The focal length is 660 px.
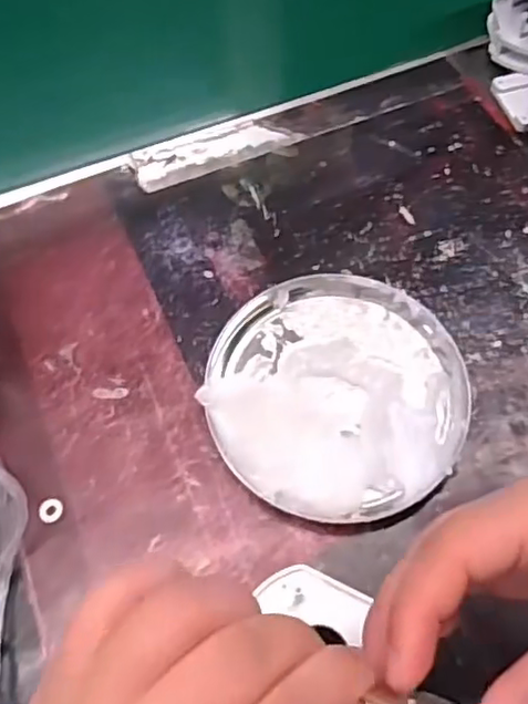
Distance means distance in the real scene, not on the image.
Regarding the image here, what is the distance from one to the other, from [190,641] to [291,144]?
323 mm

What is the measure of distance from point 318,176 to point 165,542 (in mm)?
233

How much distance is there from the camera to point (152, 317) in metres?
0.364

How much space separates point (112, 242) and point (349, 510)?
204 mm

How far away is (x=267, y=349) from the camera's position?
355mm

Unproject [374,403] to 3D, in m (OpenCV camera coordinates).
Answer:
(0.056, 0.026, 0.336)

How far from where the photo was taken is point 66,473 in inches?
12.89

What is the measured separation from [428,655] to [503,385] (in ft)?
0.610

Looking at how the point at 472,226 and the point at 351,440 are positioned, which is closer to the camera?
the point at 351,440

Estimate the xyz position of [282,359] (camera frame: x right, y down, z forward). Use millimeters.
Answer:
(10, 3, 351)

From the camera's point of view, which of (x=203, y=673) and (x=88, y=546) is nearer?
(x=203, y=673)

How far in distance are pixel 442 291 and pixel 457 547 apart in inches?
7.92

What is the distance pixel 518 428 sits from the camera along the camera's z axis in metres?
0.333

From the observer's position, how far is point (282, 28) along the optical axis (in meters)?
0.899

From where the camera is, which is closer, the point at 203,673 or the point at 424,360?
the point at 203,673

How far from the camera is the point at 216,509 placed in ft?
1.046

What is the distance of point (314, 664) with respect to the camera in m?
0.176

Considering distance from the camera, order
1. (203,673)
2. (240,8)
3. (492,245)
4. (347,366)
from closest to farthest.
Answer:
(203,673)
(347,366)
(492,245)
(240,8)

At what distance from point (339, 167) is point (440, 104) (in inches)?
3.67

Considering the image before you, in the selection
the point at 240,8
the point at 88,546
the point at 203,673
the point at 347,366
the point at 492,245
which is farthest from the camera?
the point at 240,8

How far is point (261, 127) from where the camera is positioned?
16.87 inches

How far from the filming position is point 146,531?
1.032ft

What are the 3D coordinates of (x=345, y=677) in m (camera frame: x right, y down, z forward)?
(0.021, 0.084, 0.179)
